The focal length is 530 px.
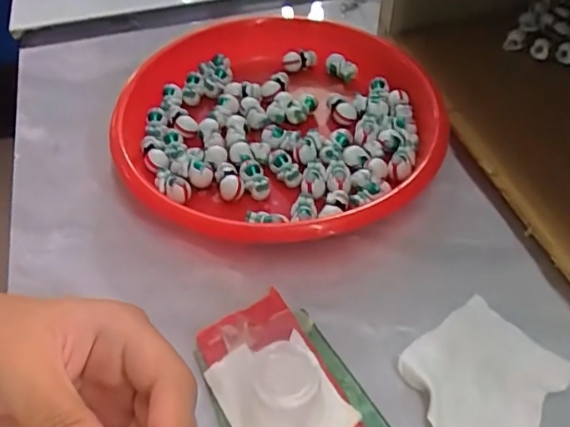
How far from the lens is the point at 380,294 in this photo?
27.2 centimetres

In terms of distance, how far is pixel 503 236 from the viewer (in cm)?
29.4

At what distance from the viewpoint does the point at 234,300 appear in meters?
0.269

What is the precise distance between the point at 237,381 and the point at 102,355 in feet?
0.211

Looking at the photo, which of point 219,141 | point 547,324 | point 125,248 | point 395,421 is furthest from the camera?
point 219,141

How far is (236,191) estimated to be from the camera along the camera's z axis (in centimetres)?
30.3

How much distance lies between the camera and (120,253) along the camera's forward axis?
11.49 inches

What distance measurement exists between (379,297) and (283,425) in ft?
0.268

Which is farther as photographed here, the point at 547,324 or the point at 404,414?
the point at 547,324

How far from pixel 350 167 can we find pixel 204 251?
0.319 feet

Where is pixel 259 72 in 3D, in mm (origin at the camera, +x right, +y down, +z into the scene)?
(-17, -98, 372)

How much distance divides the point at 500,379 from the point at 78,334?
18.2 centimetres

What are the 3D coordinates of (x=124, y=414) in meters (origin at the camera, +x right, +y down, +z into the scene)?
(-0.062, 0.077, 0.205)

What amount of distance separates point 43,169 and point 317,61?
0.200 metres

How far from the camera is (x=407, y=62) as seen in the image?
14.03 inches

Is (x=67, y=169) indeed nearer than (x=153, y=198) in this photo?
No

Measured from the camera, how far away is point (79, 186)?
326 millimetres

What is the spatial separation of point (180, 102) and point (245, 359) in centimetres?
18.3

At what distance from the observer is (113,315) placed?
0.200m

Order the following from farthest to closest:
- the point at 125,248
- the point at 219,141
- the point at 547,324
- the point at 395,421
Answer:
the point at 219,141, the point at 125,248, the point at 547,324, the point at 395,421

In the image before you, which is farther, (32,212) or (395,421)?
(32,212)

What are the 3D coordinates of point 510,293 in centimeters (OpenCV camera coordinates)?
(11.7, 4.2, 27.8)

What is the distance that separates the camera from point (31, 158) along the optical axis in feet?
1.118
